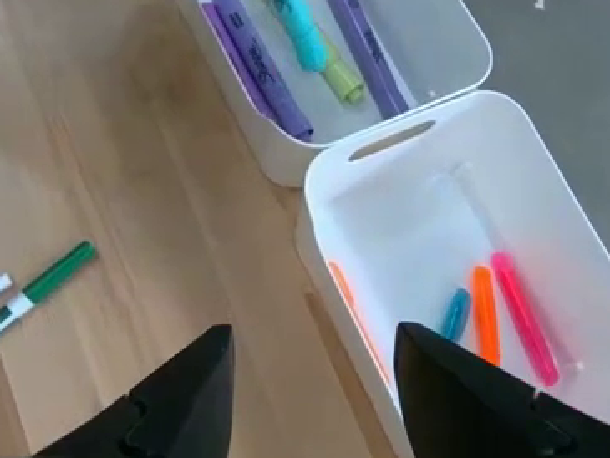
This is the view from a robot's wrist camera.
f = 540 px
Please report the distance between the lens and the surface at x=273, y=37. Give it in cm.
38.5
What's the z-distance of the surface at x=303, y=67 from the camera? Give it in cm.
38.1
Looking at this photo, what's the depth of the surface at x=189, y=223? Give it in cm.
33.9
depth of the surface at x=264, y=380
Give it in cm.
31.8
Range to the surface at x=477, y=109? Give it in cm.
31.8
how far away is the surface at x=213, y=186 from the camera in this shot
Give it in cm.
34.9
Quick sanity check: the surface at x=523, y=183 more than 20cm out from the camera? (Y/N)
Y
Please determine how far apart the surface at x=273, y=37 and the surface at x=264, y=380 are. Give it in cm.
23.4
